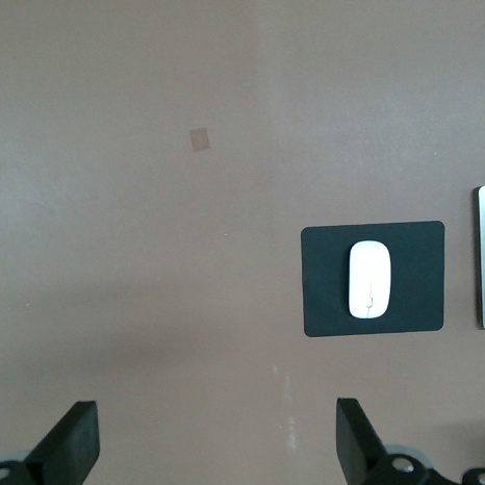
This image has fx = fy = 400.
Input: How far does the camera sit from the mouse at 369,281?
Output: around 0.570 meters
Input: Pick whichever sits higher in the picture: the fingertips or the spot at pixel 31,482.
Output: the fingertips
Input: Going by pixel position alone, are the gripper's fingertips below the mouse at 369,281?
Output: yes
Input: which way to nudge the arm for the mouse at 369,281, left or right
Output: right
